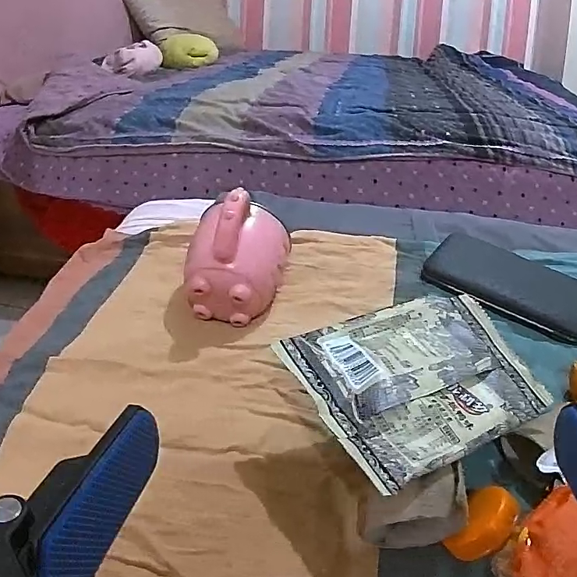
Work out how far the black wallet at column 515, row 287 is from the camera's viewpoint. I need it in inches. The camera is 15.4 in from the black wallet at column 515, row 287.
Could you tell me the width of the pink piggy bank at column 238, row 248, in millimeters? 71 mm or so.
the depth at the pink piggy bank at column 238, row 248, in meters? The camera is 0.330 m from the pink piggy bank at column 238, row 248.
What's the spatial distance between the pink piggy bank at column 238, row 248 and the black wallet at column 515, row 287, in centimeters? It's about 22.7 cm.
